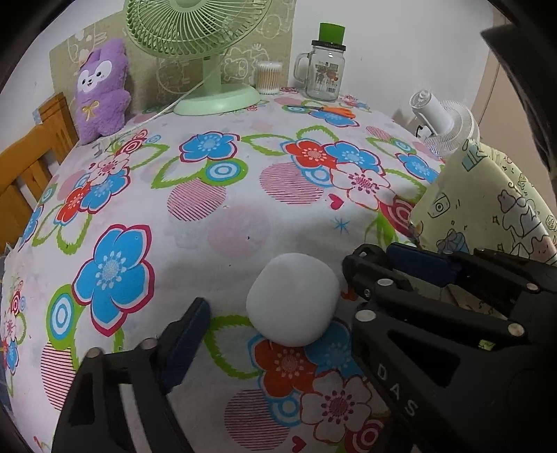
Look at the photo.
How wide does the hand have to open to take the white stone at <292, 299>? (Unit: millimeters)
about 45 millimeters
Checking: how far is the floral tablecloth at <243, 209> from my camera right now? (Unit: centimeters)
about 16.6 centimeters
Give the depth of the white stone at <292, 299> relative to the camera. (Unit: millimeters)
about 103 millimeters
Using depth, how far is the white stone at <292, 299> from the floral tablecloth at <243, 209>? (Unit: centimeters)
about 9.1 centimeters
